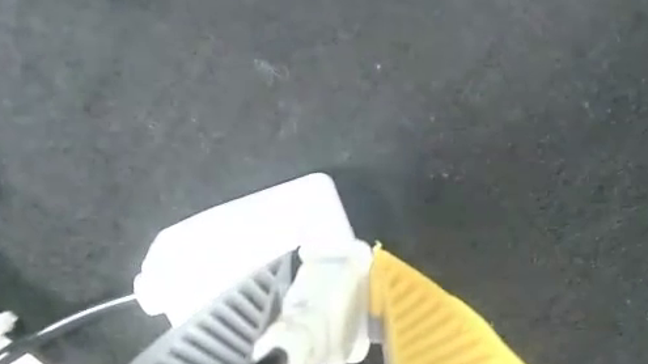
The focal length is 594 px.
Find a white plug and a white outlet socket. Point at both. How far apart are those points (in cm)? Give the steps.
White plug: at (322, 323), depth ≈ 10.7 cm
White outlet socket: at (234, 244), depth ≈ 13.7 cm
Offset across the image ≈ 2.4 cm
Depth offset = 13.7 − 10.7 = 3.0 cm
Distance = √(offset across the image² + depth offset²) = √(2.4² + 3.0²) = 3.8 cm
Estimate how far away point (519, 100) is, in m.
0.14
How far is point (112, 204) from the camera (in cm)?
14.7
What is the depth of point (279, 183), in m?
0.15
